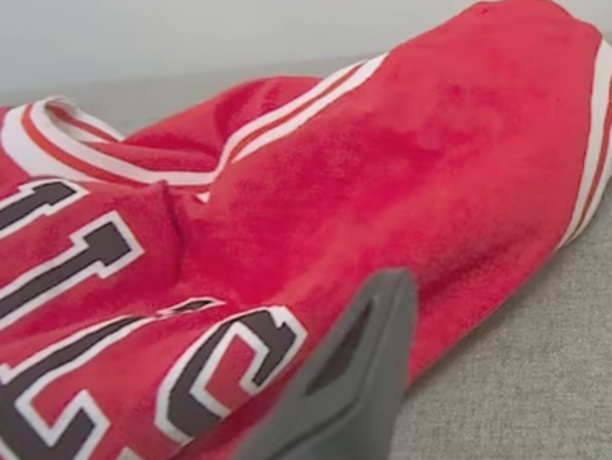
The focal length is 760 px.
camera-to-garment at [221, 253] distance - 22 cm
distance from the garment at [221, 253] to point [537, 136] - 9 cm
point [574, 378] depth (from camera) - 20 cm
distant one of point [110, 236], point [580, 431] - Point [110, 236]
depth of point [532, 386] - 20 cm
